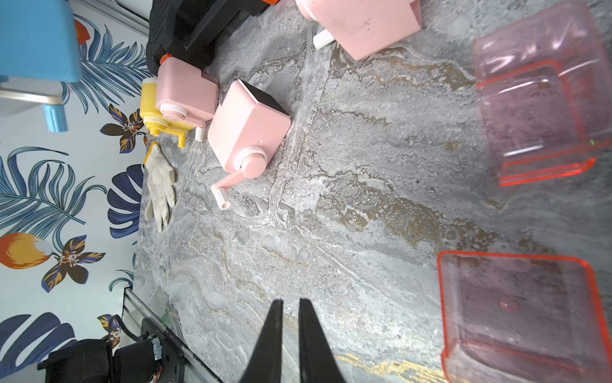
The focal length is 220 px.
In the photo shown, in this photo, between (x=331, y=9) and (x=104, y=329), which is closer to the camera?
(x=331, y=9)

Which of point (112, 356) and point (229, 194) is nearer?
point (229, 194)

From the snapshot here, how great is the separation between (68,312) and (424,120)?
798 mm

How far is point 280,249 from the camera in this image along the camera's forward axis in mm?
233

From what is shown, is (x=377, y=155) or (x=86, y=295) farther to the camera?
(x=86, y=295)

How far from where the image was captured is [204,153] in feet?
1.198

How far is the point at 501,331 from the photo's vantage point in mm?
126

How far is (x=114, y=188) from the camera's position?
586 millimetres

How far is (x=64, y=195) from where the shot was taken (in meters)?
0.508

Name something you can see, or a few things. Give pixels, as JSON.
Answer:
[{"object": "blue sharpener", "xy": [28, 38]}]

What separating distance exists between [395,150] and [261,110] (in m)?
0.125

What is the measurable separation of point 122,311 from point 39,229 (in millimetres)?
270

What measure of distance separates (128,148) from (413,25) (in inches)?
29.83

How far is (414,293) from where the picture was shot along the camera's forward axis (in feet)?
0.501

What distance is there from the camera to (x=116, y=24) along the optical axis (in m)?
0.610

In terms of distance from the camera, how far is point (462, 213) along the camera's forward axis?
0.140 metres

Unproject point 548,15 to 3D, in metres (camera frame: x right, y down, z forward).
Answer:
(0.129, -0.087, 0.124)

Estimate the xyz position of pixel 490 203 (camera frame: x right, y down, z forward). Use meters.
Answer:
(0.105, 0.006, 0.133)
